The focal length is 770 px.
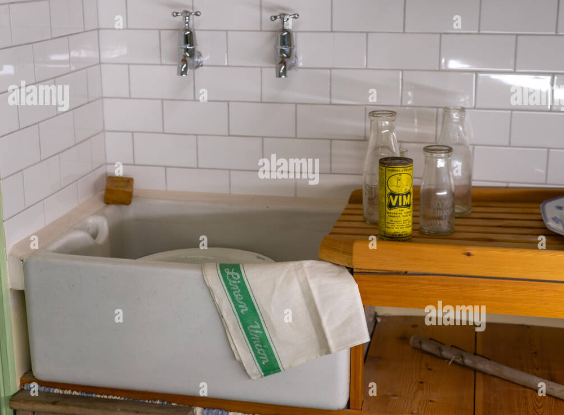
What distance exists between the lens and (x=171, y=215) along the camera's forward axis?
2.25 meters

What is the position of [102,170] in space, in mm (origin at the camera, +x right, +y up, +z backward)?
(-540, 110, -2306)

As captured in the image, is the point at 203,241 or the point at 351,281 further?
the point at 203,241

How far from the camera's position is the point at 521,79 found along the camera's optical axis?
201 cm

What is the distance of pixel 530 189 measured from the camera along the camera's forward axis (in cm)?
204

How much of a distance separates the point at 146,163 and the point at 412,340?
3.08 ft

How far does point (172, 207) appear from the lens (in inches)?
88.4

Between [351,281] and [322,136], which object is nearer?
[351,281]

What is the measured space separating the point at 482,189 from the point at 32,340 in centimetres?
122

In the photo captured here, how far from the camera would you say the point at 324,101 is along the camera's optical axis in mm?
2145

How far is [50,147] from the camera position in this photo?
199 centimetres

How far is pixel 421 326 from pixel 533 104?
704 mm

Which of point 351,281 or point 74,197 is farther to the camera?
point 74,197

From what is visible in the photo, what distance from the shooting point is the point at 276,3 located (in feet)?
6.89

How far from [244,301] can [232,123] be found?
28.7 inches

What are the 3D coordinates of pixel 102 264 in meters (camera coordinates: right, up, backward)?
(-0.41, -0.13, -1.74)

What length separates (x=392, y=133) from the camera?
1.93 metres

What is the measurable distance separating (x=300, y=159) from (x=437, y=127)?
0.40 meters

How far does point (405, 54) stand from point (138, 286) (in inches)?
37.1

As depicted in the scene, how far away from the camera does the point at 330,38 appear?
82.5 inches

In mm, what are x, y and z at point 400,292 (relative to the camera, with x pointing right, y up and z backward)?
(253, -181, -1642)
